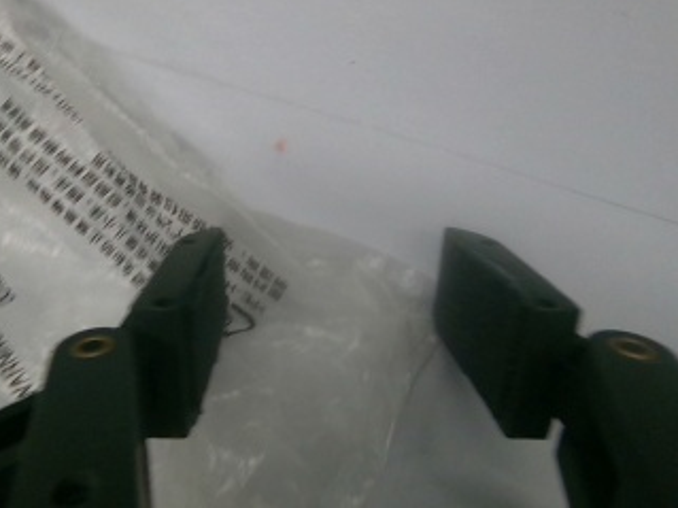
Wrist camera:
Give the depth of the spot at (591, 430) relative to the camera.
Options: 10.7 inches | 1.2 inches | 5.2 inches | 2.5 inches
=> 2.5 inches
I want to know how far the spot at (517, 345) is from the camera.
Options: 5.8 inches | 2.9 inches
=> 2.9 inches
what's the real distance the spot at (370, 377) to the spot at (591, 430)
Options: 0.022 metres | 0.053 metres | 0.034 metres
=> 0.053 metres
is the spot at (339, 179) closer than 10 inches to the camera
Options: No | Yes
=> Yes
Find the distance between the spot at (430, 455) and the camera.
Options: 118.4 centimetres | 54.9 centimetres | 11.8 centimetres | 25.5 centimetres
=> 11.8 centimetres
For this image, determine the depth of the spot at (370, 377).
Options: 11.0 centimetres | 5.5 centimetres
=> 11.0 centimetres
